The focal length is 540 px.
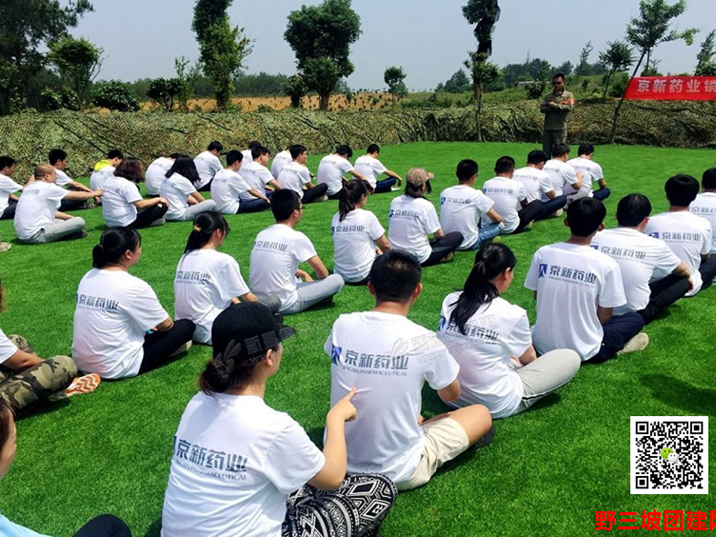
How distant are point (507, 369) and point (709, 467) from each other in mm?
1202

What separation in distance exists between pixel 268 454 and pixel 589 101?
22.3 m

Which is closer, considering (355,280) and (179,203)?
(355,280)

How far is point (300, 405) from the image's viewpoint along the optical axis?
12.7ft

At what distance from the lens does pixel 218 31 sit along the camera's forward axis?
24.6 metres

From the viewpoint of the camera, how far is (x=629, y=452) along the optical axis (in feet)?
10.5

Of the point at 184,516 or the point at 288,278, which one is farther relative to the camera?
the point at 288,278

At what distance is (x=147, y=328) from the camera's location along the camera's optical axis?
162 inches

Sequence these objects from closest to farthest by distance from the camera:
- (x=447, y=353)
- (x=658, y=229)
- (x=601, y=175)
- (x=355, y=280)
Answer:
(x=447, y=353)
(x=658, y=229)
(x=355, y=280)
(x=601, y=175)

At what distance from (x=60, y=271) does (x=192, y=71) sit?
53.4 ft

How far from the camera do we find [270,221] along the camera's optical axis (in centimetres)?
961

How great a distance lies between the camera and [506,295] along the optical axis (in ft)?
19.3

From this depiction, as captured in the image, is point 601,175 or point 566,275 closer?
point 566,275

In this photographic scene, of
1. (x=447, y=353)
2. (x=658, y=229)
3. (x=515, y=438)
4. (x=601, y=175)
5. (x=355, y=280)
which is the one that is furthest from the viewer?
(x=601, y=175)

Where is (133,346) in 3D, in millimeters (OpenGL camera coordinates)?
(-1749, -605, -4215)

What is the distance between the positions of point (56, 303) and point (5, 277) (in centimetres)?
148

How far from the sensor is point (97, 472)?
323 centimetres

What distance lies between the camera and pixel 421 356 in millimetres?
2656

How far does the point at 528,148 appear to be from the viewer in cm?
1952

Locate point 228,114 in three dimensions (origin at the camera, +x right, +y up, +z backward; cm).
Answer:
(-429, 511, -1795)

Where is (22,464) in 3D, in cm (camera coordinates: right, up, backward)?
(-207, -121, -334)

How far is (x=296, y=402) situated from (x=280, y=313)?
159 cm

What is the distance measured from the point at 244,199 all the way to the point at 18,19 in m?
26.6
